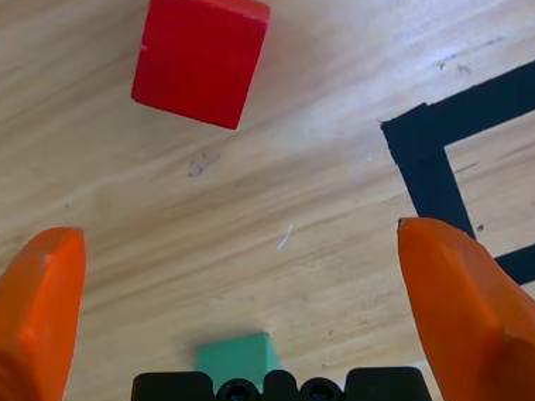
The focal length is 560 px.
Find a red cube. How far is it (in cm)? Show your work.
Pixel: (203, 34)
Edges: (143, 36), (254, 68)
Apparent span = √((254 − 143)² + (68 − 36)²) = 116 px
Actual span ≈ 3.9 cm
Depth = focal length × actual span / apparent span = 560 × 3.9 / 116 = 18.8 cm
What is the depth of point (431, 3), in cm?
21.0
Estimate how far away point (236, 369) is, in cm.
27.8
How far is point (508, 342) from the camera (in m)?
0.094
